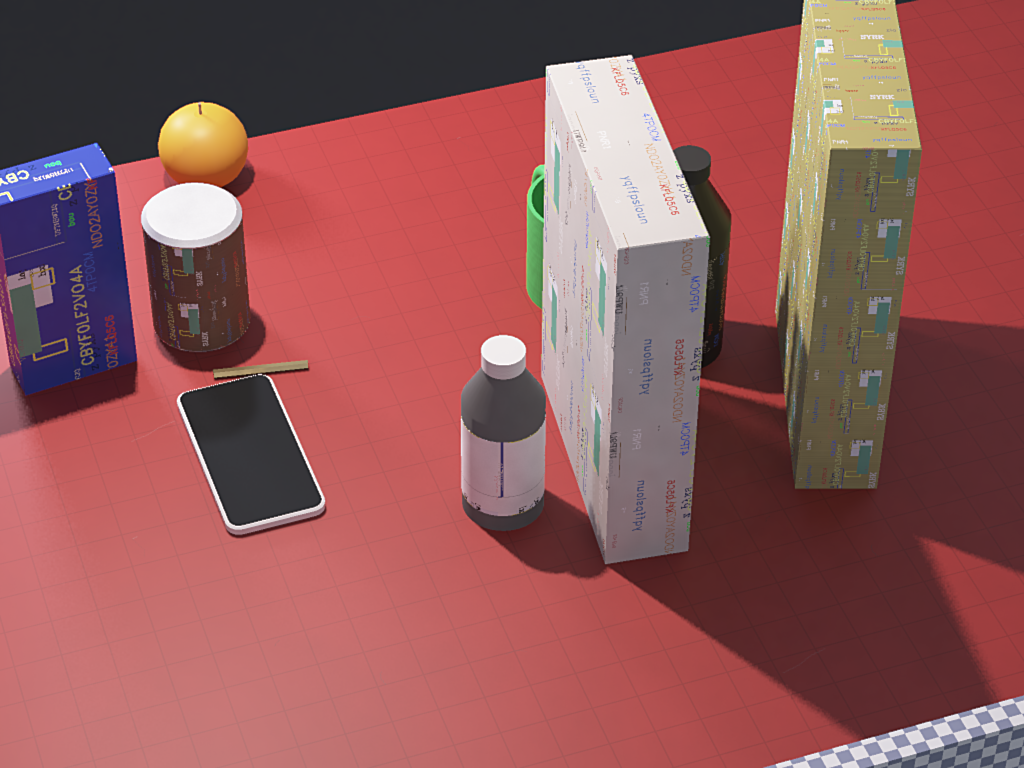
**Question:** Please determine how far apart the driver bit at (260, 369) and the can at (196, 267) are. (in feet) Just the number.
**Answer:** 0.3

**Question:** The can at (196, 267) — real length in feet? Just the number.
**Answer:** 0.4

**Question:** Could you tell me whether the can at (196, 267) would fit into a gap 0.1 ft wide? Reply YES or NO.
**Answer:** NO.

